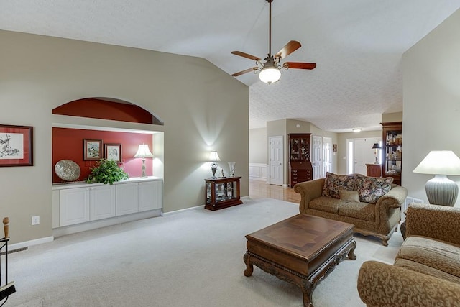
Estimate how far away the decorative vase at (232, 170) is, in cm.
540.2
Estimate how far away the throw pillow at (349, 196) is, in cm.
363.8
